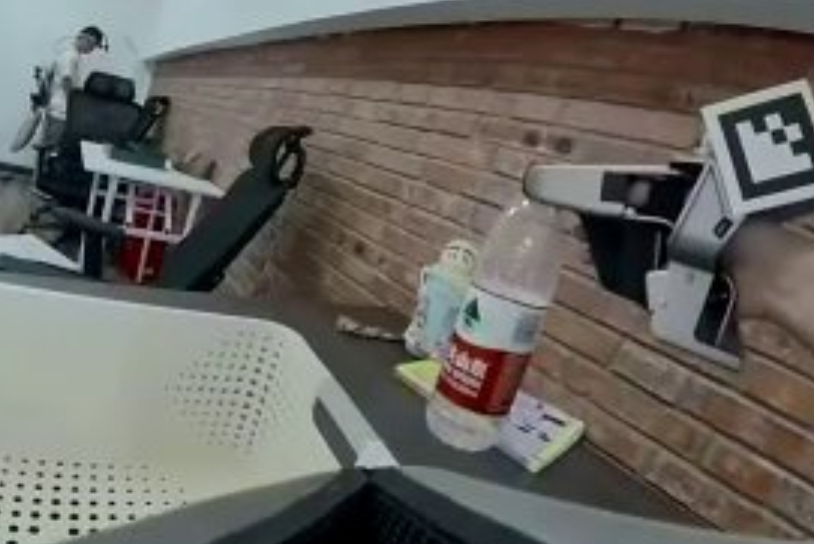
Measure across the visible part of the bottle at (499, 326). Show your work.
True span ≈ 6.0 cm
Edge pixels: (459, 312), (536, 339)
Apparent span = √((536 - 459)² + (339 - 312)²) = 82 px
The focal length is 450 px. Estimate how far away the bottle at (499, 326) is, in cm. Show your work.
Depth = focal length × true span / apparent span = 450 × 6.0 / 82 = 32.9 cm
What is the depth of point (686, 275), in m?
0.23
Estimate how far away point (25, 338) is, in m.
0.29
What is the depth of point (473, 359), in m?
0.33
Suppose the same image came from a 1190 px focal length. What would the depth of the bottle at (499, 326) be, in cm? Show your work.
Depth = focal length × true span / apparent span = 1190 × 6.0 / 82 = 87.1 cm
